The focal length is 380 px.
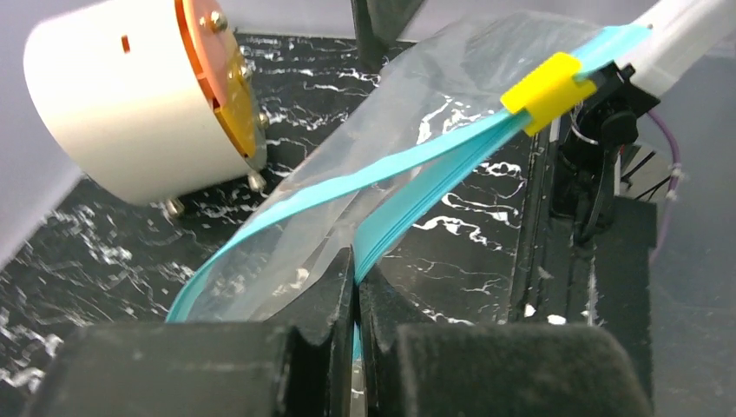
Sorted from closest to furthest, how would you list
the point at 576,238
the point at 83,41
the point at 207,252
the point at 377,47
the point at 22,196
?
1. the point at 377,47
2. the point at 83,41
3. the point at 576,238
4. the point at 207,252
5. the point at 22,196

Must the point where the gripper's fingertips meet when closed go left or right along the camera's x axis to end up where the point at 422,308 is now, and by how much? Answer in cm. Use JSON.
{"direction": "right", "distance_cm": 7.0}

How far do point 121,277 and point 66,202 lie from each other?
210 mm

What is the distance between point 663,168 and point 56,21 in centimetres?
72.6

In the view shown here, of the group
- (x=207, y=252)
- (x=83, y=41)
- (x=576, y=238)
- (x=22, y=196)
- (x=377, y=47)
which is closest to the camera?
(x=377, y=47)

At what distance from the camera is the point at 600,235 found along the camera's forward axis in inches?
16.98

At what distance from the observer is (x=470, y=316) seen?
0.407m

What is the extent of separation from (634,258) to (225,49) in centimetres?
53.1

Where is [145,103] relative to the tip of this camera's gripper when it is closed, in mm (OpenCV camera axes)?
(-218, -129, 230)

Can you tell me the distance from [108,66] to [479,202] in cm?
44.1

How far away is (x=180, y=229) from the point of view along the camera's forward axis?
0.537 meters

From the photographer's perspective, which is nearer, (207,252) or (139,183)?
(139,183)

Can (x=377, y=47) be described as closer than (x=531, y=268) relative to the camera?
Yes

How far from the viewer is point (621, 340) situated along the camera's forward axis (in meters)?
0.368

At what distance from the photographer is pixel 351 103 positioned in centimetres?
62.8

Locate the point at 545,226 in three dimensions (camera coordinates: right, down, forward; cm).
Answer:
(22.3, 1.7, 45.3)

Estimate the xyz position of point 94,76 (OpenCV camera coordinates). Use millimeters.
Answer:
(-267, -136, 370)

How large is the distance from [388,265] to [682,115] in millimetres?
457

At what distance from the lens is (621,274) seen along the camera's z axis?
40.3 cm

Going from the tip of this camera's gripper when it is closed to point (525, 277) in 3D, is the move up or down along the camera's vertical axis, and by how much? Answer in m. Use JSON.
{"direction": "down", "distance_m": 0.055}

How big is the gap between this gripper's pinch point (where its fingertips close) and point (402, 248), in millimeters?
324

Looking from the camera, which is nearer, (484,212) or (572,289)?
(572,289)

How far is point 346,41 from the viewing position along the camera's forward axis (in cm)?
73.3

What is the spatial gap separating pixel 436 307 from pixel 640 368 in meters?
0.198

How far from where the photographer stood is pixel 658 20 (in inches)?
13.38

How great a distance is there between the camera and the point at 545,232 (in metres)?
0.448

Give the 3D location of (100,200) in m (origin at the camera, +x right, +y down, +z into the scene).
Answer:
(-0.419, -0.019, 0.596)
